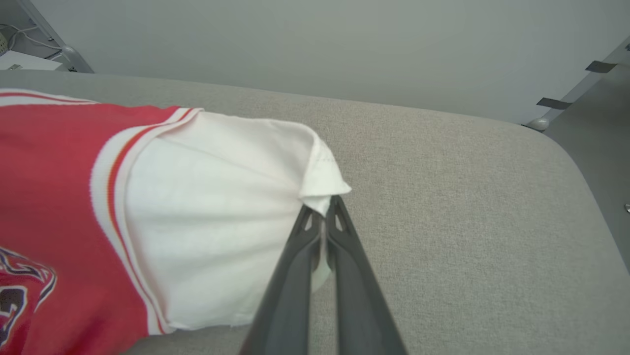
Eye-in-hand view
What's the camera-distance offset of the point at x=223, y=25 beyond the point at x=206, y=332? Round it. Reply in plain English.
Roughly 0.29 meters.
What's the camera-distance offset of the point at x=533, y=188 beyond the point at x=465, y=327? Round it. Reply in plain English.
Roughly 0.09 meters.
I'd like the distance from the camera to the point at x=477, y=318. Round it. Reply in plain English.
Roughly 0.21 meters from the viewpoint.
